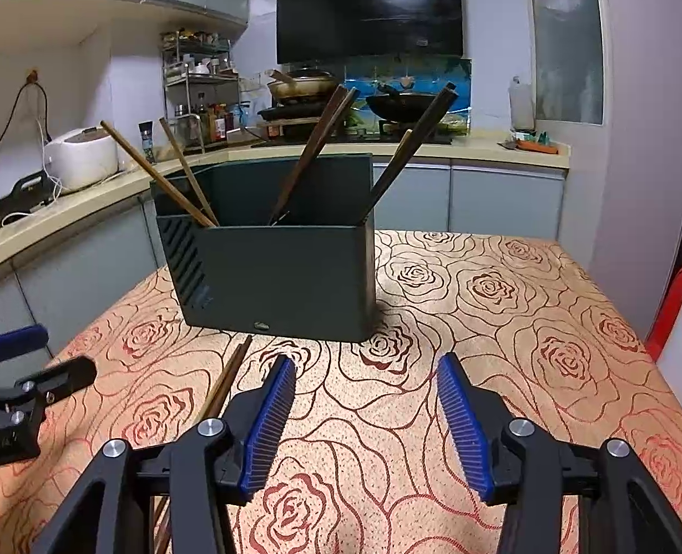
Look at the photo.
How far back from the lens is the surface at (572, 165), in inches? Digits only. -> 32.2
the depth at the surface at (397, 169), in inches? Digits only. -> 9.0
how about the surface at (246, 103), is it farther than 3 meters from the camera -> no
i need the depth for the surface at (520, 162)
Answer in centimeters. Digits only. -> 90.6
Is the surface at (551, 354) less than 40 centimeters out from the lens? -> yes
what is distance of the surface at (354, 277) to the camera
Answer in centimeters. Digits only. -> 28.3
